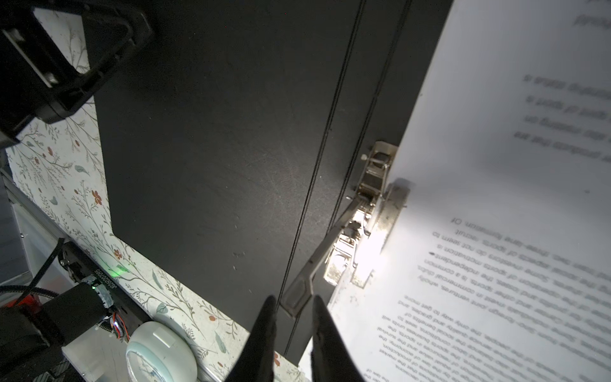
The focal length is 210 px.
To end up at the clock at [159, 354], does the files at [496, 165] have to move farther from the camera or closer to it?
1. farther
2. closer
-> 1
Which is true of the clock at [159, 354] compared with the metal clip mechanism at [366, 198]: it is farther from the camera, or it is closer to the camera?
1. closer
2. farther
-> 2
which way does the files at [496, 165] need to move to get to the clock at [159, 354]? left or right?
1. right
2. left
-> 2
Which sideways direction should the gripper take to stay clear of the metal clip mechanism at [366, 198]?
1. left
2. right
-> 1
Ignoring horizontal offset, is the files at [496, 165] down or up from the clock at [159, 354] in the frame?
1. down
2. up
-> 2
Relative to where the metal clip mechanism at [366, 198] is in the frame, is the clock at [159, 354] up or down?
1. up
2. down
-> 2
